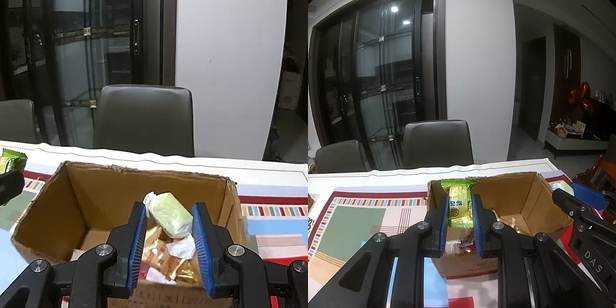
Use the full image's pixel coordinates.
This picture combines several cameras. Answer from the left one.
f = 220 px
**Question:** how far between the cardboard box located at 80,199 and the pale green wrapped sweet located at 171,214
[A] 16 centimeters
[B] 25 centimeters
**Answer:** [B] 25 centimeters

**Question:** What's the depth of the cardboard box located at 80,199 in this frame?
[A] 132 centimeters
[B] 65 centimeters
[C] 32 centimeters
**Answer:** [C] 32 centimeters

